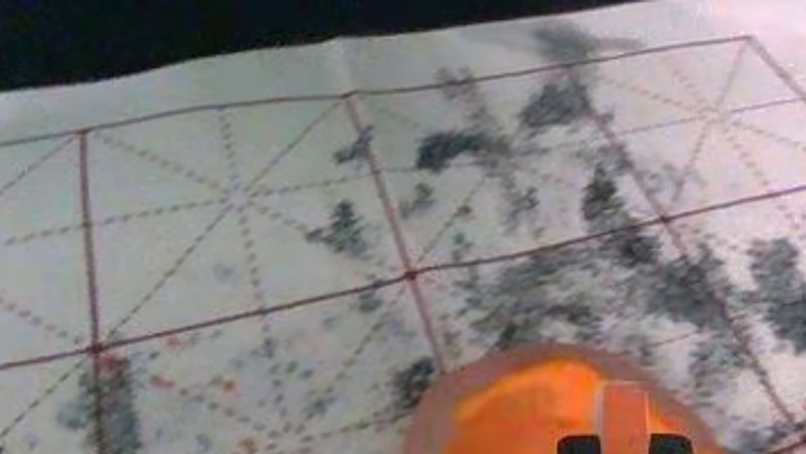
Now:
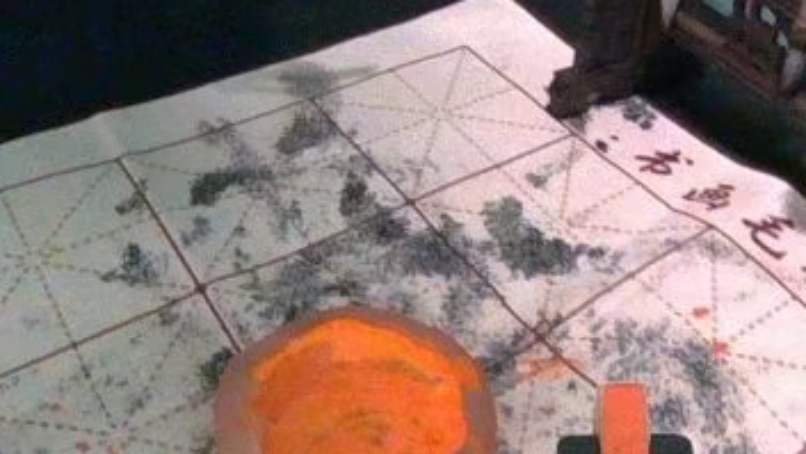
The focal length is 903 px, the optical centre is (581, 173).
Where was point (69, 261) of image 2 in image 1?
[275, 207]
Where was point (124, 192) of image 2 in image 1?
[347, 137]
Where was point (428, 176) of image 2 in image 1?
[689, 191]
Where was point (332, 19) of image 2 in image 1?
out of view
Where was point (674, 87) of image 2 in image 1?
out of view
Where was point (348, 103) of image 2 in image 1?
[606, 80]
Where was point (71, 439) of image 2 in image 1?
[239, 432]
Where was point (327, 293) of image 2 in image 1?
[553, 315]
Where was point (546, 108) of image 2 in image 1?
out of view
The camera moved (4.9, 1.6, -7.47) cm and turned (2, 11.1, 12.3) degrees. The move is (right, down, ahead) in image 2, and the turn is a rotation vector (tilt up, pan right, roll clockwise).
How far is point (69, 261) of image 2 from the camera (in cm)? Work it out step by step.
Same point in image 1: (275, 207)
Lens distortion: small
Corrected for the turn = (275, 207) rotated by (-2, -11.1, -12.3) degrees = (83, 333)
Parallax in y = 333 - 261 = 72 px
Pixels from centre = 333 - 173 = 160 px
Depth = (focal length · move down - pixels from centre · move ahead) / parallax = (903 · 1.6 - 160 · (-7.47)) / 72 = (1444.8 - (-1195.2)) / 72 = 2640 / 72 = 36.7 cm
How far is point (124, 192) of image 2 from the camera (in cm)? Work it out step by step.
Same point in image 1: (347, 137)
Lens distortion: small
Corrected for the turn = (347, 137) rotated by (-2, -11.1, -12.3) degrees = (150, 241)
Parallax in y = 241 - 192 = 49 px
Pixels from centre = 241 - 173 = 68 px
Depth = (focal length · move down - pixels from centre · move ahead) / parallax = (903 · 1.6 - 68 · (-7.47)) / 49 = (1444.8 - (-507.96)) / 49 = 1952.76 / 49 = 39.9 cm
